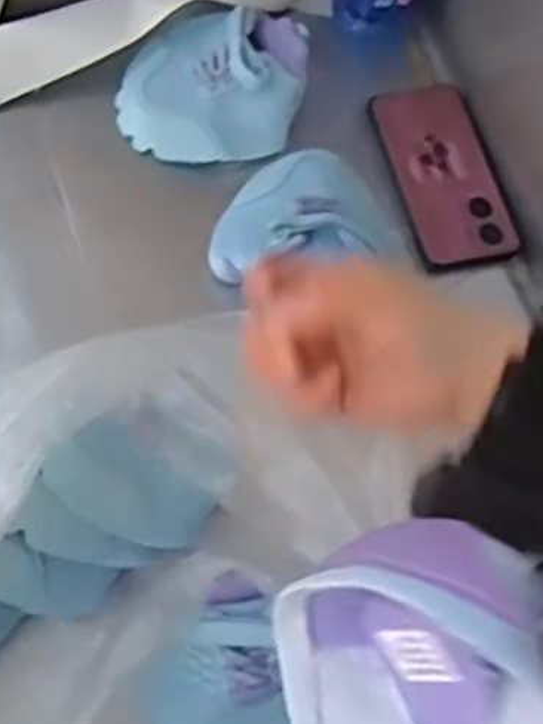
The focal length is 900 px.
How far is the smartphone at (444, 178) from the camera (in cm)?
71.6
